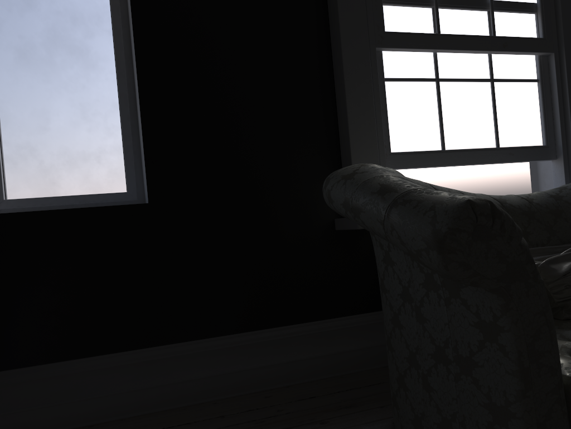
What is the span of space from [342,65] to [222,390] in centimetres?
193

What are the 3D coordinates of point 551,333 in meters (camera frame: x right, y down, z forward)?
(0.71, 0.29, 1.32)

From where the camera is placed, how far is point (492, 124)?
328 centimetres

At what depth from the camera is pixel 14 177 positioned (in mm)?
2718

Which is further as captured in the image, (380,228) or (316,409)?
(316,409)

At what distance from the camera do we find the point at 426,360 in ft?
5.58

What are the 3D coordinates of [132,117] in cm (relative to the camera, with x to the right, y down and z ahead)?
(-89, -62, 288)

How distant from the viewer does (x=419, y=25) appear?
120 inches

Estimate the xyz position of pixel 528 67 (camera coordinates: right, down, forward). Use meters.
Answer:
(1.67, -1.07, 3.39)

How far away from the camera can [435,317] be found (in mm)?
1614

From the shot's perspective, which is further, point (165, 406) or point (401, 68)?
point (401, 68)

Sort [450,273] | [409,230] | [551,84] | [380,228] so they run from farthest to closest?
[551,84]
[380,228]
[409,230]
[450,273]

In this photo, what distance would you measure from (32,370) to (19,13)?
6.32ft

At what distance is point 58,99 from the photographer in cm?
280

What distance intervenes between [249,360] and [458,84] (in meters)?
2.17

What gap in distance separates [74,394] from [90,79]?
5.67ft

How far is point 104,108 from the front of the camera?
2.87 m

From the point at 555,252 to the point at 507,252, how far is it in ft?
4.42

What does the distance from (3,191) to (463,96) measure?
2.81 metres

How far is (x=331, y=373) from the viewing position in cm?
287

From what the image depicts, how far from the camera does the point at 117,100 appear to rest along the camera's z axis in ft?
9.51

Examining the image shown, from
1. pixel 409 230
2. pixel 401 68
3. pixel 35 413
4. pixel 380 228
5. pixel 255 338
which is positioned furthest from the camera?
pixel 401 68

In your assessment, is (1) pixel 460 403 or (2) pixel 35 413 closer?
(1) pixel 460 403
